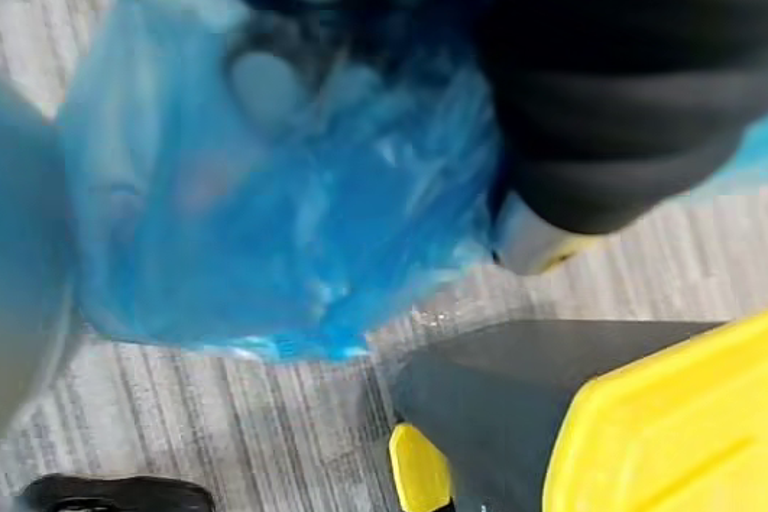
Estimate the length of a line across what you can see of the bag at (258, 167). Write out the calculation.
Actual size ≈ 7.7 cm
Edges: (65, 167), (498, 167)
Apparent size = 498 − 65 = 433 px
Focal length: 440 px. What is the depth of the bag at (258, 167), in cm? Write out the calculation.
Depth = focal length × actual size ÷ apparent size = 440 × 7.7 ÷ 433 = 7.8 cm
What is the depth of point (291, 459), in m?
0.57
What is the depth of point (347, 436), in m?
0.60
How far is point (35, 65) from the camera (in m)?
0.49
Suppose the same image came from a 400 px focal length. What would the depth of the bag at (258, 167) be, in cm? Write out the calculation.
Depth = focal length × actual size ÷ apparent size = 400 × 7.7 ÷ 433 = 7.1 cm
